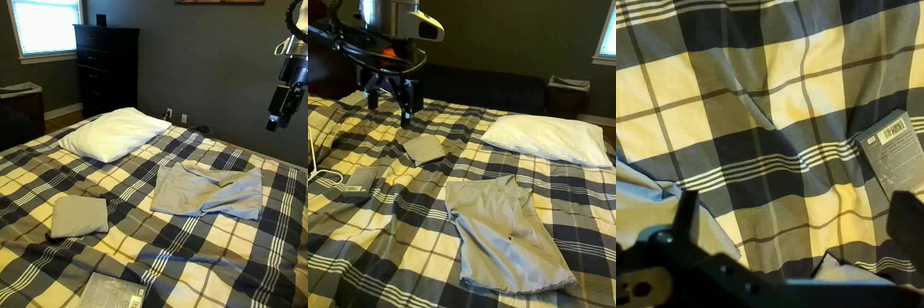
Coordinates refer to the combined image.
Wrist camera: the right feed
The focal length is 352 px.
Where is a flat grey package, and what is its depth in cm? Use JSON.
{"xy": [895, 155], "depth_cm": 70.6}
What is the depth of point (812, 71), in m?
0.640
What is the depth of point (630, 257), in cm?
11.3
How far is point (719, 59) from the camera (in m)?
0.584
